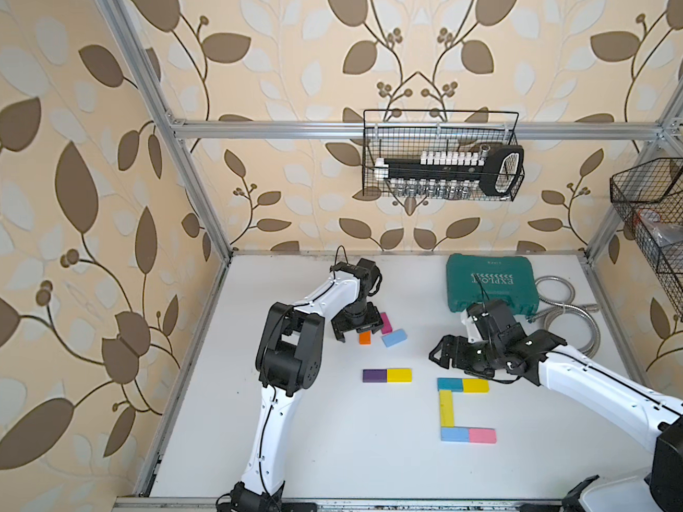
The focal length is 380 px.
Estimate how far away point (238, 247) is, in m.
1.27
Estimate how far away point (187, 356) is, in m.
1.06
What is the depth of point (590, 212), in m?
1.13
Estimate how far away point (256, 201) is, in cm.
113.0
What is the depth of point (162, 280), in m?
0.95
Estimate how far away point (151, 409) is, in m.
0.90
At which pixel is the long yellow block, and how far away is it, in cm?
(447, 396), 91.9 cm
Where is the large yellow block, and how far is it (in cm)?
(400, 374), 95.0 cm
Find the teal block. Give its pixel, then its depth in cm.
(442, 384), 94.2 cm
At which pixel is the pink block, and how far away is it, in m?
(477, 435), 0.852 m
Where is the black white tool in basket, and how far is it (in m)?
(498, 169), 0.854 m
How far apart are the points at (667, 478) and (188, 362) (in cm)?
104.9
